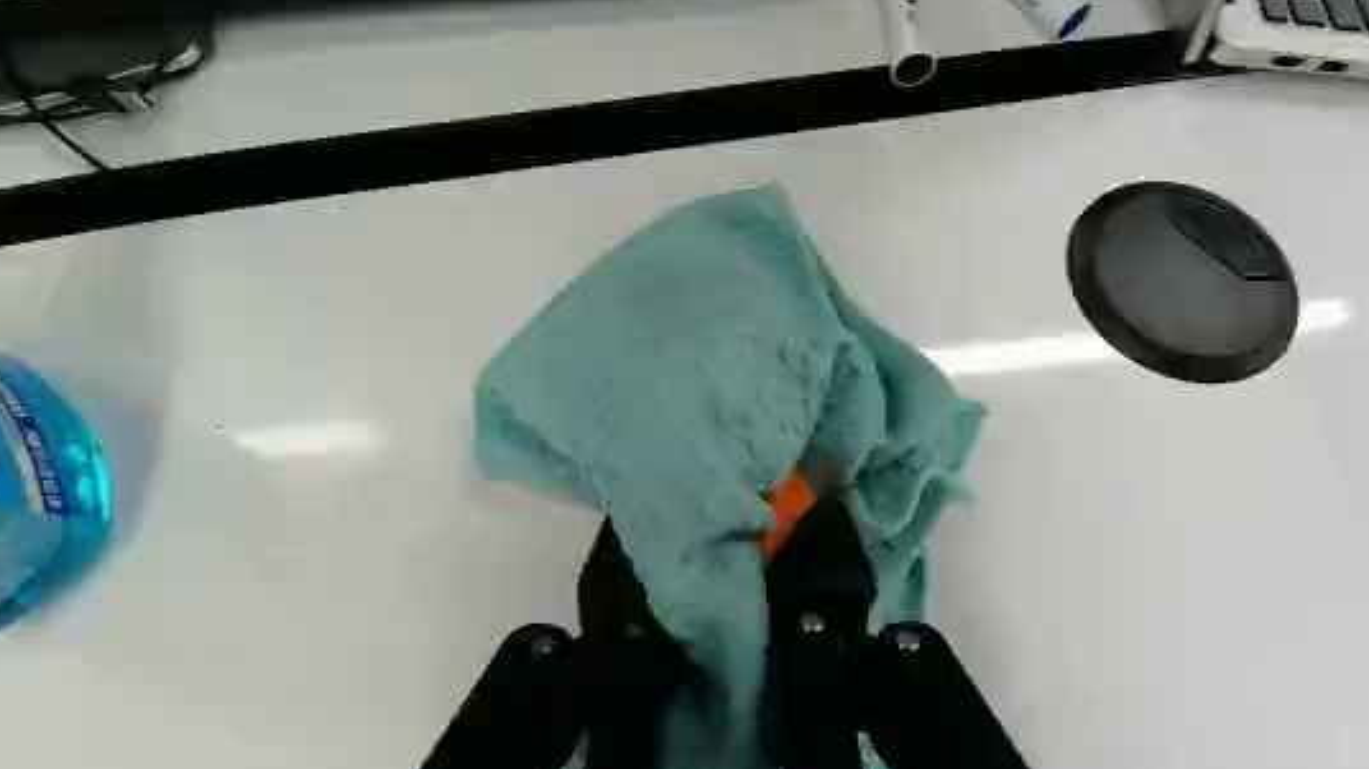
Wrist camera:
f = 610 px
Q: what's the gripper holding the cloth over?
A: a glossy white surface
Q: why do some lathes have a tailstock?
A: It supports the free end of a long workpiece so it doesn't flex or wobble while being cut.
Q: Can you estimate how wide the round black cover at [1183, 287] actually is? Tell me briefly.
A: Edge to edge, the round black cover at [1183, 287] spans 91 millimetres.
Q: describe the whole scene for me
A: A black gripper is pinching a crumpled teal cloth over a shiny white surface, with a bit of orange showing by the right jaw. There's a container of blue liquid at the left edge and a round black disc-shaped cover on the right. A black strip runs across the top, with a few partly visible items beyond it.
